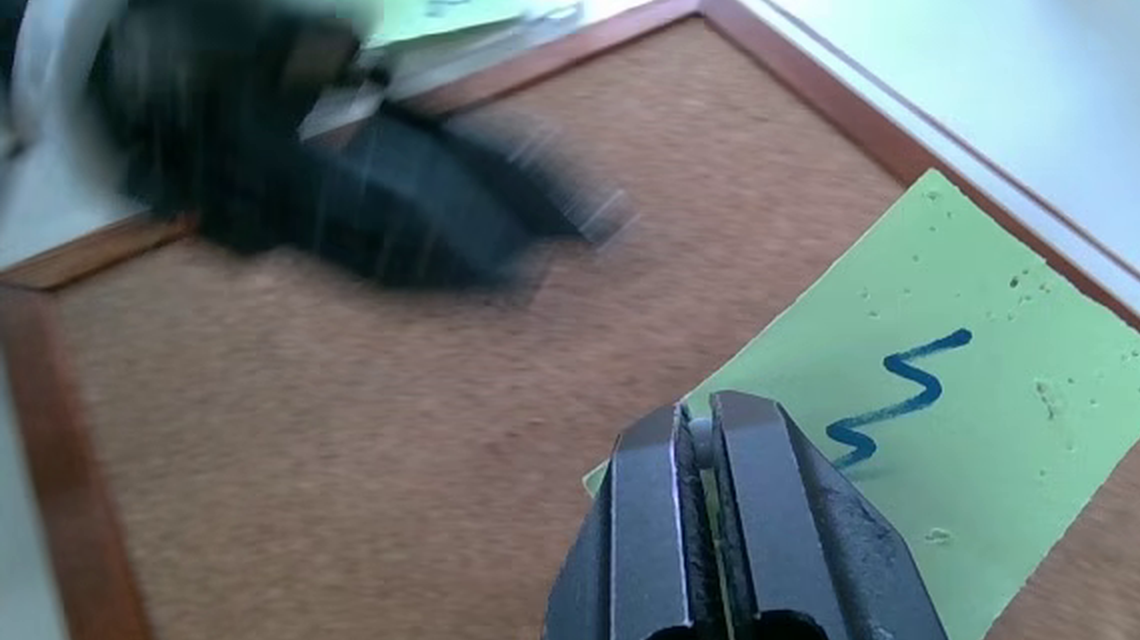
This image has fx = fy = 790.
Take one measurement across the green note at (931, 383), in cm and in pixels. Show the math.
Real span: about 5.5 cm
Opposite edges: (817, 280), (1077, 514)
Span in pixels = sqrt((1077 - 817)^2 + (514 - 280)^2) = 350 px
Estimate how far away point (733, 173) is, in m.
0.284
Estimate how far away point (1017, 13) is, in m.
0.360
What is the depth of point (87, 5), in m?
0.143
